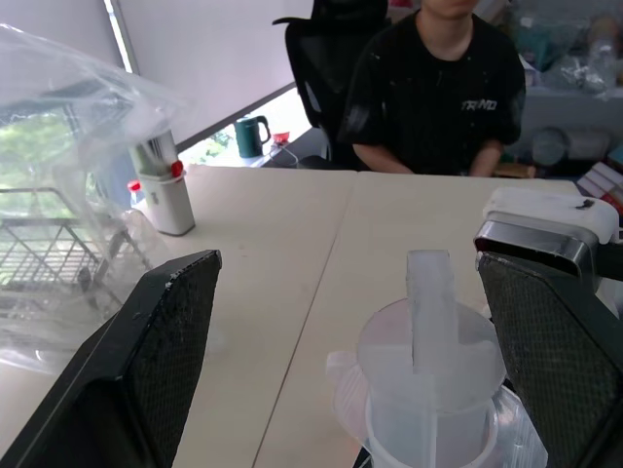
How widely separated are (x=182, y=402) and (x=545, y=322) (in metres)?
0.072

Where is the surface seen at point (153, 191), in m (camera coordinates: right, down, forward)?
(-0.233, -0.066, 0.562)

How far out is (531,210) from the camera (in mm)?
144

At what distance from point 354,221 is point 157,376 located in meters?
0.551

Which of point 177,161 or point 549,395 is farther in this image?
point 177,161

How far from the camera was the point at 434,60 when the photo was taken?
3.089 ft

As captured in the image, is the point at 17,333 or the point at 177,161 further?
the point at 177,161

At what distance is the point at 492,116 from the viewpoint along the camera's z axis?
3.387 feet

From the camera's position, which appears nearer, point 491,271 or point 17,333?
point 491,271

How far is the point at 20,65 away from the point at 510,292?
36.8 centimetres

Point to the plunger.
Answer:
(430, 301)

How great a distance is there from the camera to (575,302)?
68 millimetres

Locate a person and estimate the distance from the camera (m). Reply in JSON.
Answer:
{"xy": [438, 87], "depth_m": 0.968}

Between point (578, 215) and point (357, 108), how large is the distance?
3.132 feet

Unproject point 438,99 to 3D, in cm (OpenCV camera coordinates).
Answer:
(32.6, -35.2, 98.5)

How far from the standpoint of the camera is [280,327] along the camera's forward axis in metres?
0.425

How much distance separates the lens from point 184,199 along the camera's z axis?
0.586 meters

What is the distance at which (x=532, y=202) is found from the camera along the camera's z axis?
146mm

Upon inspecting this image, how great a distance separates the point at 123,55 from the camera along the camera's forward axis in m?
0.977
